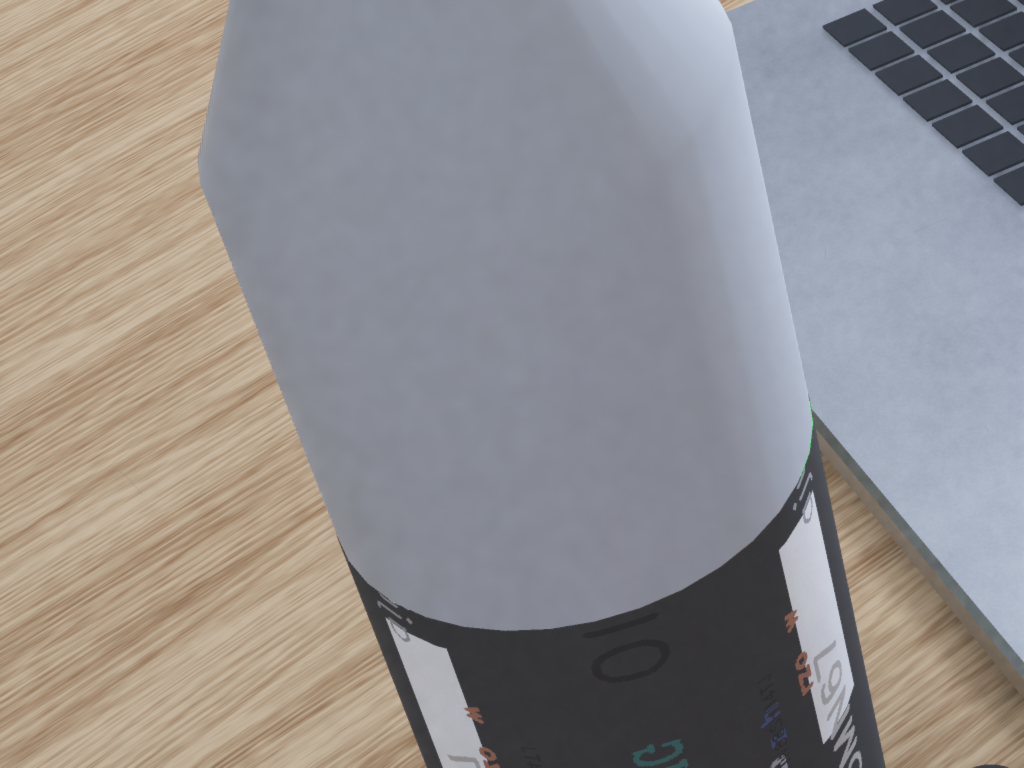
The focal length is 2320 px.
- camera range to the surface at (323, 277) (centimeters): 35
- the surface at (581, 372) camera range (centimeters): 35
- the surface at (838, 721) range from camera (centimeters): 43
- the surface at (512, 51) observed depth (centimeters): 33
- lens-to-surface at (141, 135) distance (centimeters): 86
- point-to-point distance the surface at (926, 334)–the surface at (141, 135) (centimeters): 34
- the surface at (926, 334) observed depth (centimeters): 64
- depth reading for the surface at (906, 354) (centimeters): 64
